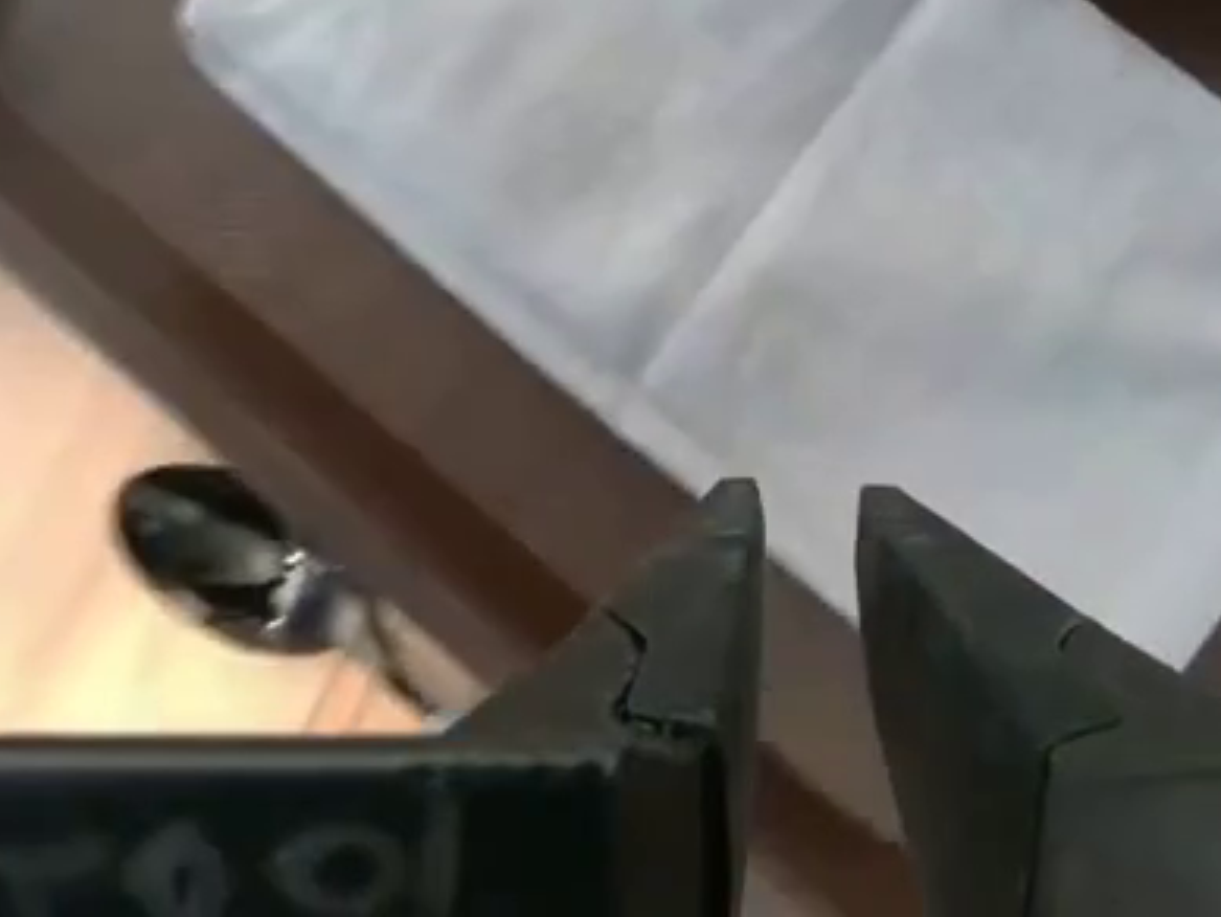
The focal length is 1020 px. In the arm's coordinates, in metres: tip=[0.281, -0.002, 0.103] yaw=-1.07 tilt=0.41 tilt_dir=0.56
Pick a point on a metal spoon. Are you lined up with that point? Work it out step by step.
Metal spoon: pixel (218, 557)
Going straight down, the gripper lands at: (793, 484)
Error right in the image ~ -0.116 m
Error up in the image ~ -0.014 m
Image right, in the arm's axes = (cos(yaw), sin(yaw)) = (cos(-1.07), sin(-1.07)) = (0.480, -0.877)
Image up, in the arm's axes = (-sin(yaw), cos(yaw)) = (0.877, 0.480)
Move = error right * image right + error up * image up = -0.116 * (0.480, -0.877) + (-0.014) * (0.877, 0.480) = (-0.068, 0.095) m
New position = tip + move = (0.281, -0.002) + (-0.068, 0.095) = (0.213, 0.093) m
Length of the move = sqrt((-0.068)**2 + 0.095**2) = 0.117 m
Lined up (within 0.02 m)? 0.117 >= 0.02, so no
